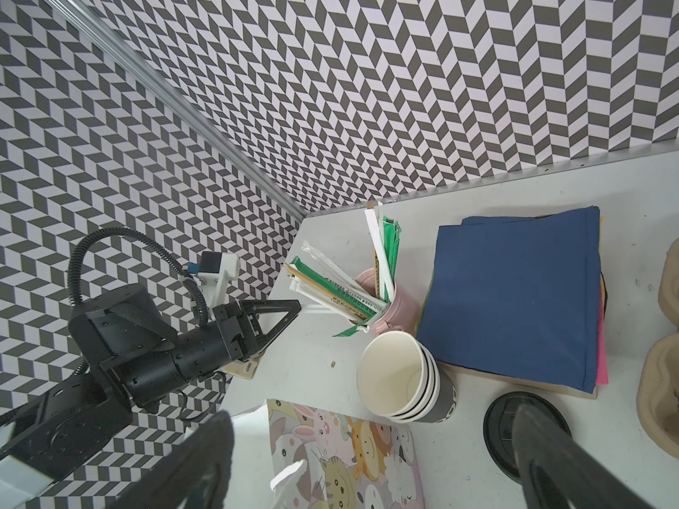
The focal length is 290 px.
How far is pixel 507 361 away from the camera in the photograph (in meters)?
0.32

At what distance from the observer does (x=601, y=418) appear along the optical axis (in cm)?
29.0

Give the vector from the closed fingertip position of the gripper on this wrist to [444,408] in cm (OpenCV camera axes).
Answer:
(11.6, 11.6, 23.6)

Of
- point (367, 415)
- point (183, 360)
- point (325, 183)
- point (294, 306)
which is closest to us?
point (183, 360)

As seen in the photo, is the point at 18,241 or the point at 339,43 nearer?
the point at 339,43

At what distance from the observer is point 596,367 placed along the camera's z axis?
0.27m

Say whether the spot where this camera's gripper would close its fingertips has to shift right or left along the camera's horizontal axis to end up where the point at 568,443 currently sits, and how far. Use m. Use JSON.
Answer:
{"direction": "right", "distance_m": 0.053}

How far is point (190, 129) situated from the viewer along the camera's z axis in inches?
28.76

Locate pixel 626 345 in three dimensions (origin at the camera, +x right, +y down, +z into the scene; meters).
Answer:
(0.321, 0.095, 0.310)

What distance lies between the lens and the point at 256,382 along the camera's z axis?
61.3 cm

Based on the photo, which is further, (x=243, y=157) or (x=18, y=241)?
(x=243, y=157)

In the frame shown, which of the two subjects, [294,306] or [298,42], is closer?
[294,306]

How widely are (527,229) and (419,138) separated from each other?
0.25 meters

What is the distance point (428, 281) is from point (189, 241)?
23.67 inches

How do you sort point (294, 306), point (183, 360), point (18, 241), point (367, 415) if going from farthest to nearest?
point (18, 241)
point (367, 415)
point (294, 306)
point (183, 360)

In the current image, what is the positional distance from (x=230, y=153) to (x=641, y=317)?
82.9cm

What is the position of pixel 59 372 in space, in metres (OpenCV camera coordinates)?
(-0.529, 0.207, 0.543)

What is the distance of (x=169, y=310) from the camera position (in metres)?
0.71

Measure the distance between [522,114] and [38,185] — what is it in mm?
829

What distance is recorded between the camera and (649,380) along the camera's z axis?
0.24 m

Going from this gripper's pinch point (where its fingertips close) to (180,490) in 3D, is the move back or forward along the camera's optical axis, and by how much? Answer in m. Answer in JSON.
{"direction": "back", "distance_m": 0.022}

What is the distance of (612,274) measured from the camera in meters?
0.35

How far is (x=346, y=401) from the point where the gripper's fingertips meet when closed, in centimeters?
41.4

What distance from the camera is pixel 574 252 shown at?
32.5cm

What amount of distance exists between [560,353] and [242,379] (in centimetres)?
59.6

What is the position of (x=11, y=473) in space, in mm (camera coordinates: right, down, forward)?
(-268, 166, 234)

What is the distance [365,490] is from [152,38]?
764 mm
